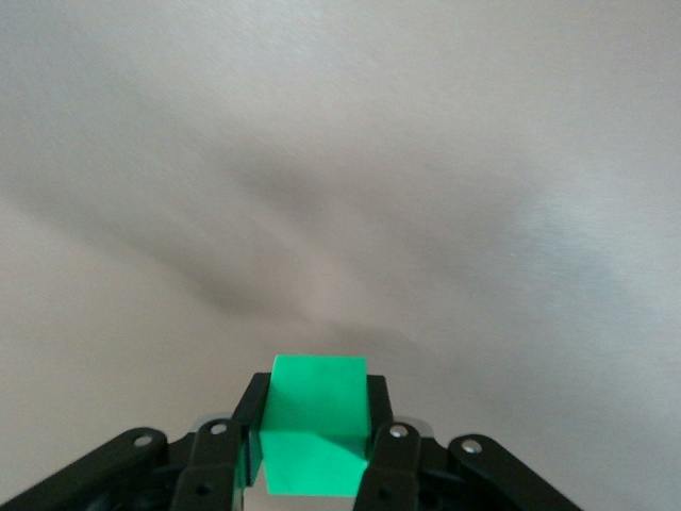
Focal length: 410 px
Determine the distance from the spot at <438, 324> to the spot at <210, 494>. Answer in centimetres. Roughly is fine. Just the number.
15
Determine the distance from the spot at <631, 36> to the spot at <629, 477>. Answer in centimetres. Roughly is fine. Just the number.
24
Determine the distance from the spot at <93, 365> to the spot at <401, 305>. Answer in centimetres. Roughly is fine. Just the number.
17
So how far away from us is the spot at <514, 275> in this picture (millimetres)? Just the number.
196
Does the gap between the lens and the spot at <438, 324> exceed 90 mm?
Yes.
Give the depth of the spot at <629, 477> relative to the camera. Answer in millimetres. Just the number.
242
